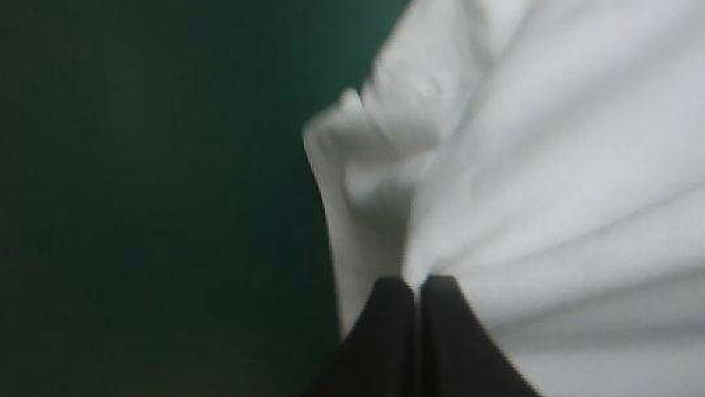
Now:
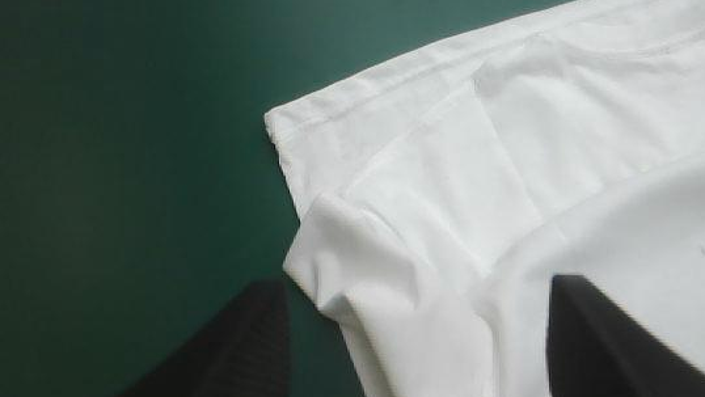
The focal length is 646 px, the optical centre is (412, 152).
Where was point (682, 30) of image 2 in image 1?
out of view
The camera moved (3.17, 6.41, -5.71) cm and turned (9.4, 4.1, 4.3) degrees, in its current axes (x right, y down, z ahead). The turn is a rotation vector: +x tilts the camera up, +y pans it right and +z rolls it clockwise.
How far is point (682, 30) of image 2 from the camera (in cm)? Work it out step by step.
In image 1: out of view, so can't triangulate
Depth by eye ≈ 44.1 cm
